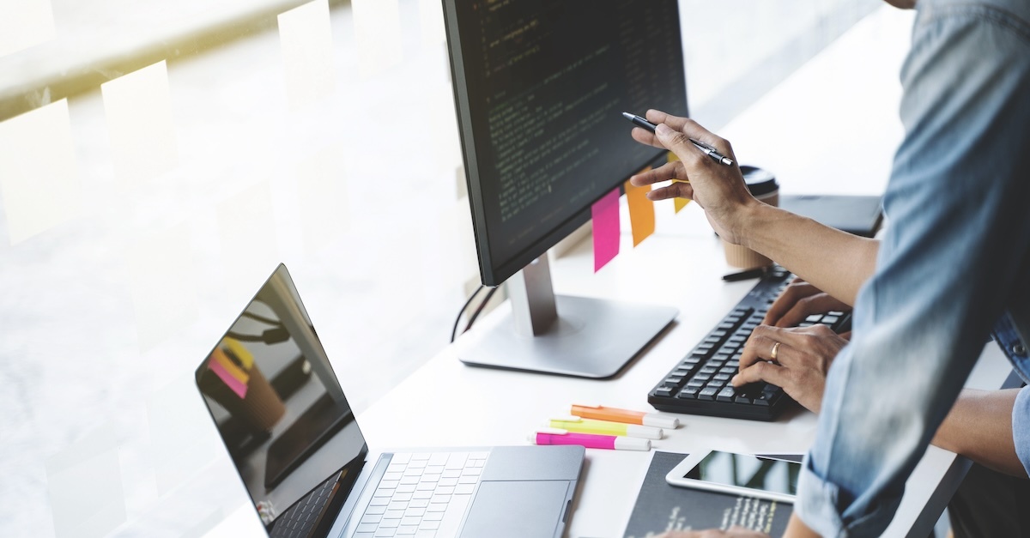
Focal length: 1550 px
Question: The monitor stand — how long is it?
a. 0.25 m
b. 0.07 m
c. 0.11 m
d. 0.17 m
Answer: a

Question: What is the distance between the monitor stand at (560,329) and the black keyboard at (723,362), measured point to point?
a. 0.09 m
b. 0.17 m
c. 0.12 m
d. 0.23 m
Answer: d

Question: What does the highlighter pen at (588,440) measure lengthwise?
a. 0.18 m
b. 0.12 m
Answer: b

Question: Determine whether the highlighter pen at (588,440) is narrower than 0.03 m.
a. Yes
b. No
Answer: a

